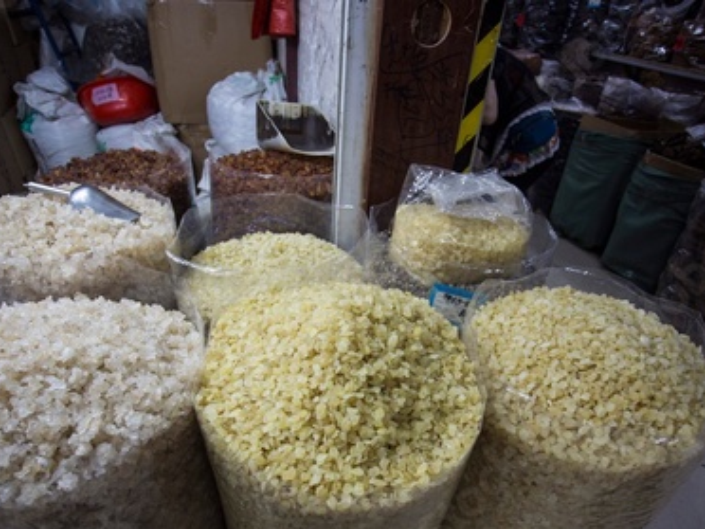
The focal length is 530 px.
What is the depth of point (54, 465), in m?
0.656
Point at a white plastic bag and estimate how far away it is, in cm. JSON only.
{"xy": [241, 107], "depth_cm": 183.0}
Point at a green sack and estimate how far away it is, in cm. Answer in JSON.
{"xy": [649, 224], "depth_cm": 237.1}
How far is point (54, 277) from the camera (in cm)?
89.8
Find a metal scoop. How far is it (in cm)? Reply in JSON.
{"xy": [90, 200], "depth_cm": 105.0}
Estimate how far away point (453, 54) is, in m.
1.011
